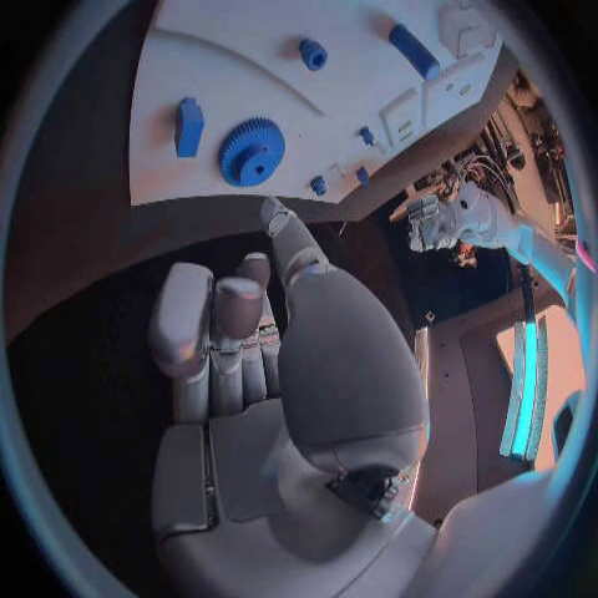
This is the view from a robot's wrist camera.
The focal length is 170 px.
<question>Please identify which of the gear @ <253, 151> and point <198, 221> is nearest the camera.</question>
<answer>For the gear @ <253, 151> versus point <198, 221>, closer to the camera is the gear @ <253, 151>.</answer>
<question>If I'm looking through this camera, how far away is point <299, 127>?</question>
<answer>Point <299, 127> is at a depth of 12.6 cm.</answer>
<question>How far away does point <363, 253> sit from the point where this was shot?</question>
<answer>The camera sees point <363, 253> at a depth of 160.8 cm.</answer>
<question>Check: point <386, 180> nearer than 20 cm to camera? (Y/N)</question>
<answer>N</answer>
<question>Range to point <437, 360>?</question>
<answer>Looking through the camera, point <437, 360> is about 181.4 cm away.</answer>
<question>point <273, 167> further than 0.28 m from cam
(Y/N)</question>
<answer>N</answer>
